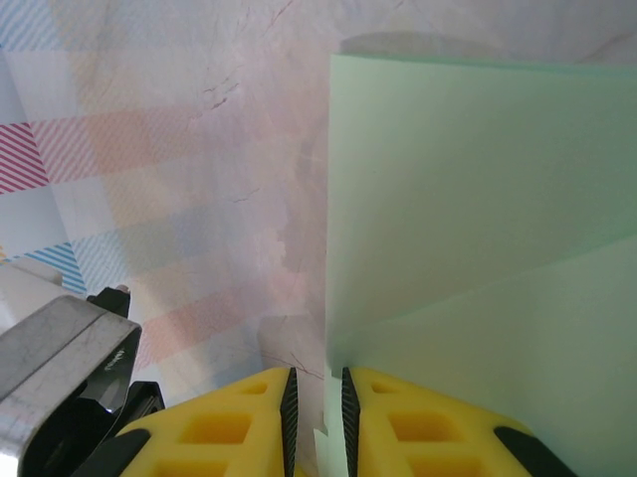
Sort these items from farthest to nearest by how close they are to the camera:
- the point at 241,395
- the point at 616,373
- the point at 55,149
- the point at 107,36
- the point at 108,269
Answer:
the point at 55,149, the point at 108,269, the point at 107,36, the point at 241,395, the point at 616,373

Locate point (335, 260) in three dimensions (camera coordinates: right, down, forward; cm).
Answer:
(0.5, 0.5, 8.5)

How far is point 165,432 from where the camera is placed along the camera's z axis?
0.062m

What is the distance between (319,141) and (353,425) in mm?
57

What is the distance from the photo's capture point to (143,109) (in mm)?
153

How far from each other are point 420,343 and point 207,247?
0.095 meters

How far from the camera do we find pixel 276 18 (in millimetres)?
78

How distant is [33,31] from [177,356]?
253mm

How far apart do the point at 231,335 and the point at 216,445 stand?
98 millimetres

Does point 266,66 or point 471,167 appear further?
point 266,66

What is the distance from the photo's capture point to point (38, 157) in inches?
20.67

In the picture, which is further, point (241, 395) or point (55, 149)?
point (55, 149)

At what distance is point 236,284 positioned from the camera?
135mm

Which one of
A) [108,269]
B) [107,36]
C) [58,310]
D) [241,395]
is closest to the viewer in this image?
[241,395]

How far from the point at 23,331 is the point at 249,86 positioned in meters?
0.078

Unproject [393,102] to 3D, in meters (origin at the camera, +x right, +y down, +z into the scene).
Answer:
(0.013, -0.022, 0.062)

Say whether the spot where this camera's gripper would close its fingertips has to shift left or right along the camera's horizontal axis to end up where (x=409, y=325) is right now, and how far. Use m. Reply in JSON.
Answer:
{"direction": "right", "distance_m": 0.017}

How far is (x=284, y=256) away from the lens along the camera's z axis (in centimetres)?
10.5

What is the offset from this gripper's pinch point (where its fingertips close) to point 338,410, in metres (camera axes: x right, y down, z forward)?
(0.005, 0.011, 0.011)

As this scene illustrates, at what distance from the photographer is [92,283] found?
48.0 cm

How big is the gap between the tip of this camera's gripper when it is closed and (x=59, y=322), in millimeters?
66

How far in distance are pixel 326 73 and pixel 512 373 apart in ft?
0.198

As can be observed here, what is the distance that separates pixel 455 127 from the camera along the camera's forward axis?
2.17 inches

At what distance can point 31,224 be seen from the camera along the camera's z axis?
1.762 feet

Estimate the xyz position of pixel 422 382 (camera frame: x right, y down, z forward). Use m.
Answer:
(0.021, 0.028, 0.076)

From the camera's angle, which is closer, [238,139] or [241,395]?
[241,395]

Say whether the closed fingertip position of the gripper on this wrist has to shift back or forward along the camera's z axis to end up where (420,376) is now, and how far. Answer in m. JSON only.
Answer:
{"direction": "back", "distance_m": 0.017}
